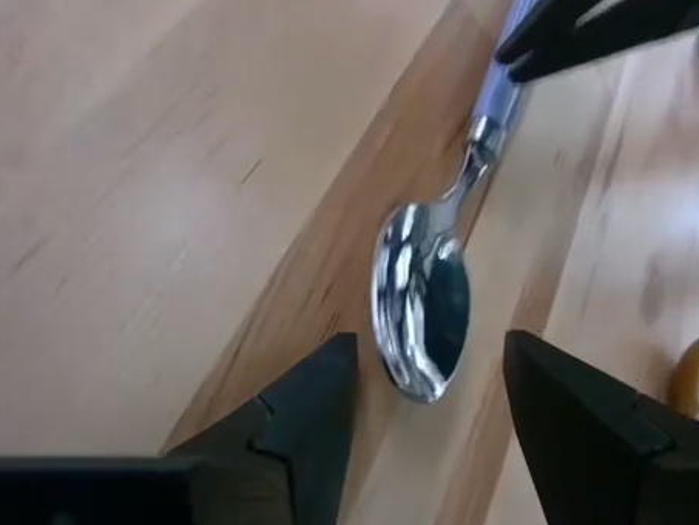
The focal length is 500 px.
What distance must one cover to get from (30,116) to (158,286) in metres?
0.034

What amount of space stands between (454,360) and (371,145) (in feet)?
0.187

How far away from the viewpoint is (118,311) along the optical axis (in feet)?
0.290

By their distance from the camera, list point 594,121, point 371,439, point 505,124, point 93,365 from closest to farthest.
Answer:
point 93,365 < point 371,439 < point 505,124 < point 594,121

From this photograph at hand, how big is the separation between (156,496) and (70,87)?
3.14 inches

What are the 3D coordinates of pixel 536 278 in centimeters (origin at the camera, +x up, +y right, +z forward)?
(-0.5, 6.0, 15.6)

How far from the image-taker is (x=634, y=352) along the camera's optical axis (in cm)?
18.4

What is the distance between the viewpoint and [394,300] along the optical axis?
0.381 ft

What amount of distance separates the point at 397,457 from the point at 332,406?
0.153 ft

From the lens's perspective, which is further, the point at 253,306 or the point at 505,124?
the point at 505,124

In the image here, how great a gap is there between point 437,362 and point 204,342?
5.4 cm

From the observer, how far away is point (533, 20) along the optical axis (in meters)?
0.138

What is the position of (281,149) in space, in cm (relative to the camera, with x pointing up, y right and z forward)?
(2.5, -1.5, 11.1)

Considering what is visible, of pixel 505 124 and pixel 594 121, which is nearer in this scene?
pixel 505 124

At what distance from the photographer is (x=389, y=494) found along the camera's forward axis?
0.112 m

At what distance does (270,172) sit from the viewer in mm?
109

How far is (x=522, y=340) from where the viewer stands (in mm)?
97

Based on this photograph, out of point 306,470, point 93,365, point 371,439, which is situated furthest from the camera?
point 371,439

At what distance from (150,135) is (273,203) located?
0.026 metres

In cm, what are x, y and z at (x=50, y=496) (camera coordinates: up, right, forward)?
(-1.6, -2.1, 3.6)

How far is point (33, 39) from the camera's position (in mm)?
88

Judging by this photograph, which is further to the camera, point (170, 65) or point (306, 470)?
point (170, 65)

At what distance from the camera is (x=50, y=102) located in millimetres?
88
